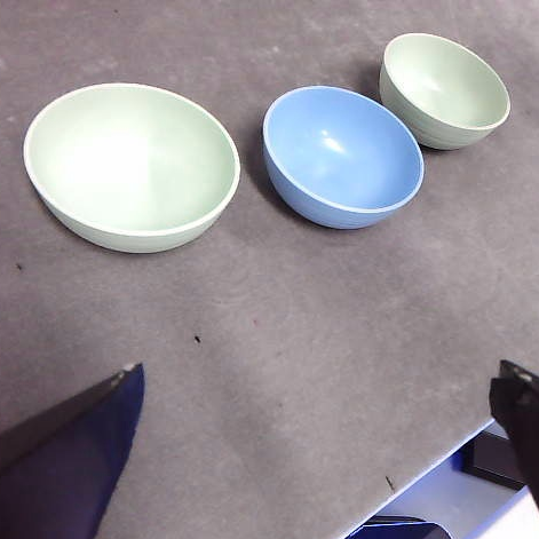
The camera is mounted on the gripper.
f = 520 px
Find the true width of the pale green bowl at (131, 166). A rough figure will do. Tell me briefly.
Answer: About 0.13 metres, judging by the image.
The blue bowl at (342, 156) and the pale green bowl at (131, 166): which is further from the camera? Answer in a sentence.
Answer: The blue bowl lies farther out.
